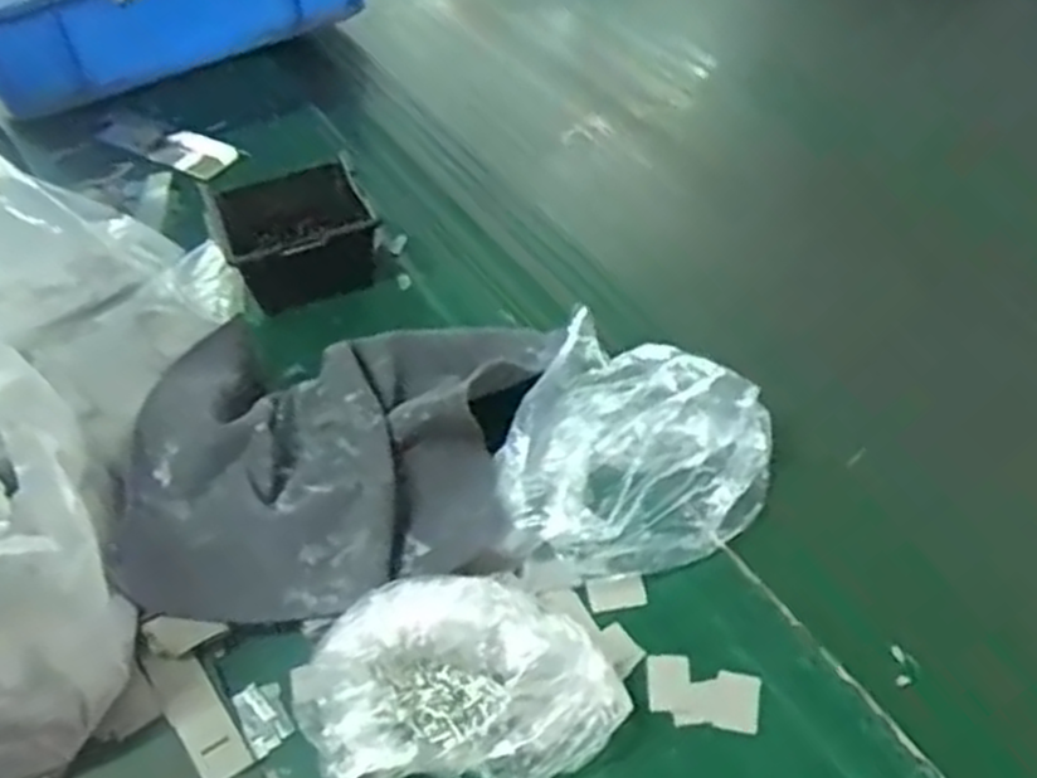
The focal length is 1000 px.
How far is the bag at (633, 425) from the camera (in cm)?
61.4
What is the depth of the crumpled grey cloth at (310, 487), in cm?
62.5
